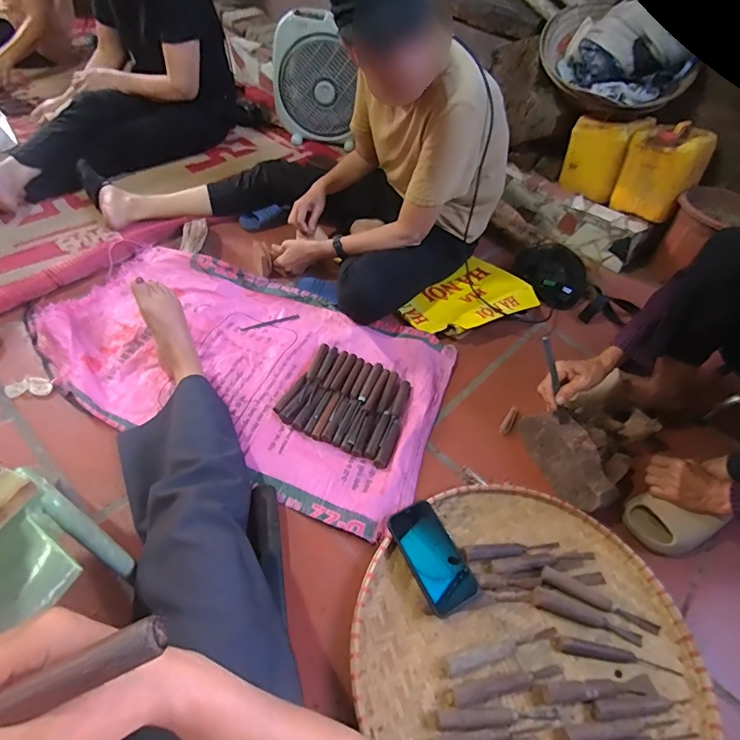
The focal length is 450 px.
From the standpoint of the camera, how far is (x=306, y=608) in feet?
2.154

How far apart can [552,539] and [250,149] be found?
4.921 feet

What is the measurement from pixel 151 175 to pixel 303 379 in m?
0.921

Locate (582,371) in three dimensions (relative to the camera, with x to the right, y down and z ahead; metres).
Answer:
(0.370, 0.002, 0.778)

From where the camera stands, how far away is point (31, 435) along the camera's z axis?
78.4 centimetres

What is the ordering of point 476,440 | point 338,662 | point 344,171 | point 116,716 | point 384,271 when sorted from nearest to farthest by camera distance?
point 116,716, point 338,662, point 476,440, point 384,271, point 344,171

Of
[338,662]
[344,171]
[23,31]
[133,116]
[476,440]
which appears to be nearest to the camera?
[338,662]

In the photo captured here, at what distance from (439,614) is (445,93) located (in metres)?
0.905

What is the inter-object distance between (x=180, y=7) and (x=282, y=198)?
2.078 ft

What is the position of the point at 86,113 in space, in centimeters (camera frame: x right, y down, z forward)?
(-78.6, -71.1, 123.7)

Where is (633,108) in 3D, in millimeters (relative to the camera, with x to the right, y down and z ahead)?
(751, -745, 1275)

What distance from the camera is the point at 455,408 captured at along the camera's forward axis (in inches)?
36.33

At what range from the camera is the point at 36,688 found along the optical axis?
21.5 cm

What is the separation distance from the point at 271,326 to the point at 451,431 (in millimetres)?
453

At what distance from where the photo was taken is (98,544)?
1.647 ft

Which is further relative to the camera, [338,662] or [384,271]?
[384,271]

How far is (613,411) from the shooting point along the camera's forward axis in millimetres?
936

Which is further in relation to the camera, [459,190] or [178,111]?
[178,111]

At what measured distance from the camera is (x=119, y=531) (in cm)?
69.9

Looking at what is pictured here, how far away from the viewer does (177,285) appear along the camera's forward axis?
40.81 inches

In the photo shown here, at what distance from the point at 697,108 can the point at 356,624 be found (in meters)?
1.717

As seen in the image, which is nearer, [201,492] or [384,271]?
[201,492]

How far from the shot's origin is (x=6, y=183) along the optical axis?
110.4cm
